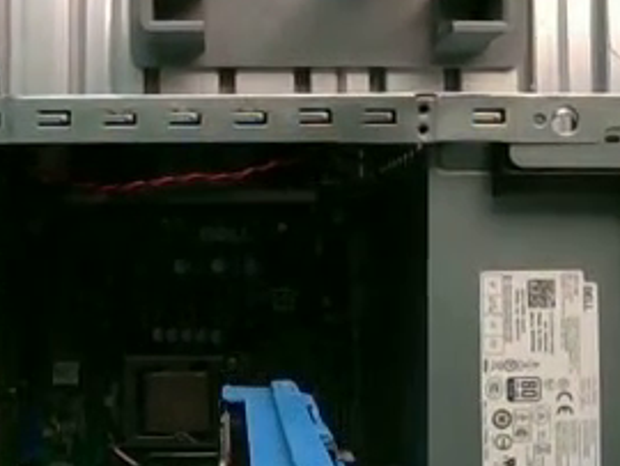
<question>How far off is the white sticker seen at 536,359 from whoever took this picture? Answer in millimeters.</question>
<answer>About 329mm.</answer>
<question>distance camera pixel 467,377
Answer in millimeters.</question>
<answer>About 327mm from the camera.</answer>
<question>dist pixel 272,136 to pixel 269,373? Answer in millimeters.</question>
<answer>Roughly 184mm.</answer>
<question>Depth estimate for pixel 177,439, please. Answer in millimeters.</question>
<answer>The camera is 452mm from pixel 177,439.</answer>
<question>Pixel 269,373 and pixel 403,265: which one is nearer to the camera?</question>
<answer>Pretty sure it's pixel 403,265.</answer>
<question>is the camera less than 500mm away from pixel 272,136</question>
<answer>Yes</answer>
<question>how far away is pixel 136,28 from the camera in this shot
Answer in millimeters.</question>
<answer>I'd say 467mm.</answer>
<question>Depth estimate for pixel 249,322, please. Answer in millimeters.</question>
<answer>The camera is 458mm from pixel 249,322.</answer>
